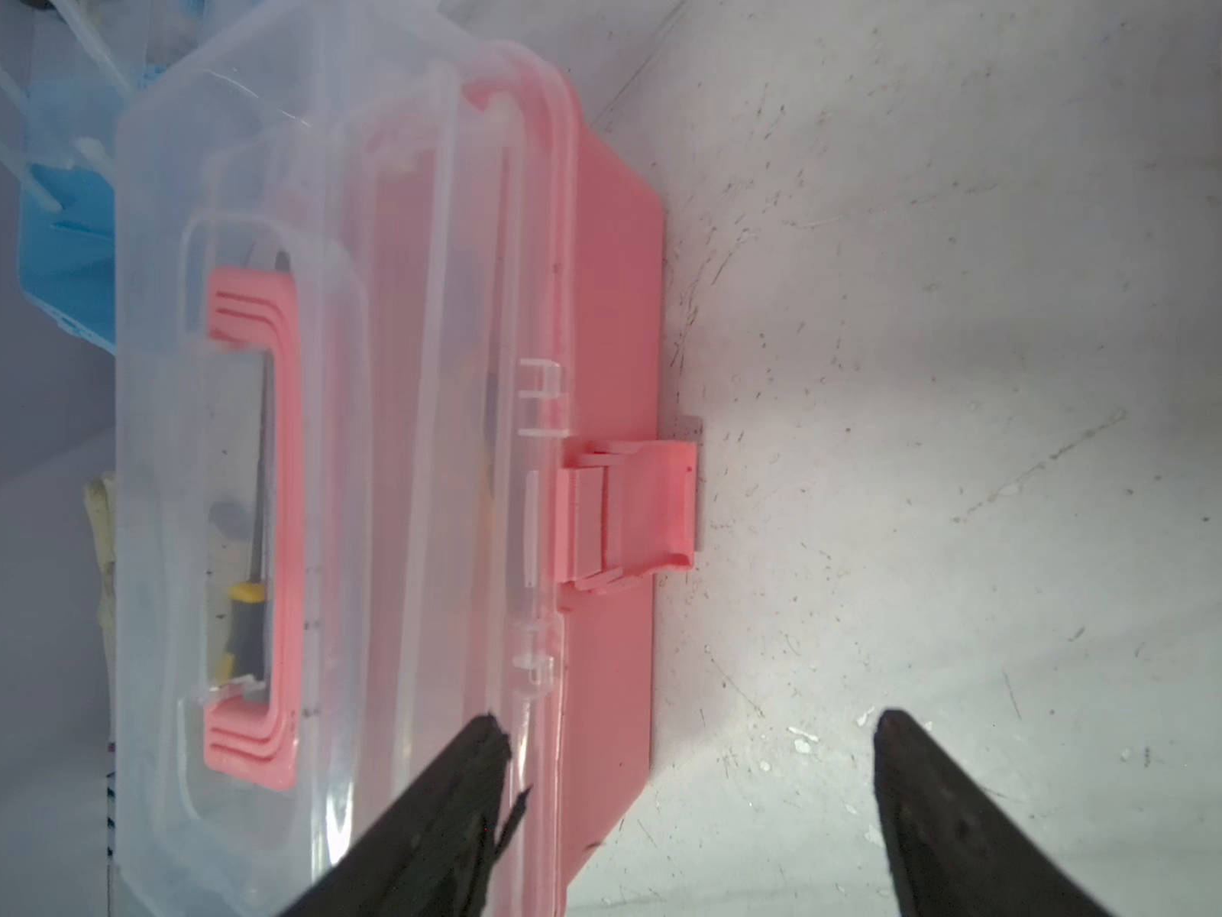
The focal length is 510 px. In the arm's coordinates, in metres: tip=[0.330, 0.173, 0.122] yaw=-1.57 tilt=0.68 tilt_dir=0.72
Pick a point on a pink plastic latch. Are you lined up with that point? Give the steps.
Pink plastic latch: pixel (633, 516)
Going straight down, the gripper lands at: (822, 605)
Gap right in the picture ≈ -0.056 m
Gap up in the picture ≈ 0.031 m
Picture right, in the arm's axes = (cos(yaw), sin(yaw)) = (cos(-1.57), sin(-1.57)) = (0.001, -1.000)
Picture up, in the arm's axes = (-sin(yaw), cos(yaw)) = (1.000, 0.001)
Move = gap right * picture right + gap up * picture up = -0.056 * (0.001, -1.000) + 0.031 * (1.000, 0.001) = (0.031, 0.056) m
New position = tip + move = (0.330, 0.173) + (0.031, 0.056) = (0.361, 0.229) m
Distance to move = sqrt(0.031^2 + 0.056^2) = 0.064 m
Lined up (within 0.02 m)? 0.064 >= 0.02, so no
